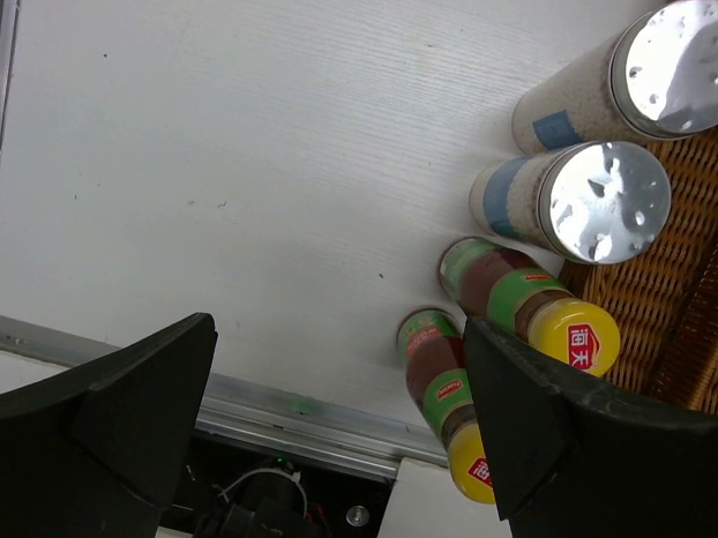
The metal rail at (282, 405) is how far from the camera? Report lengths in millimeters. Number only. 386
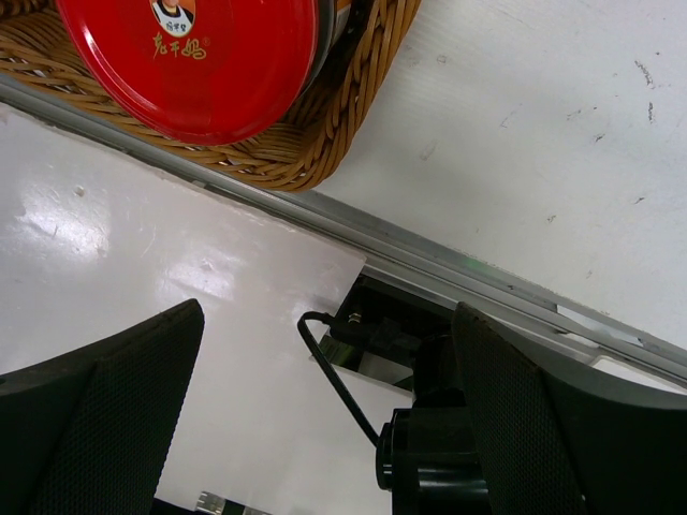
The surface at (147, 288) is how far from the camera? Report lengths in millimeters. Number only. 364
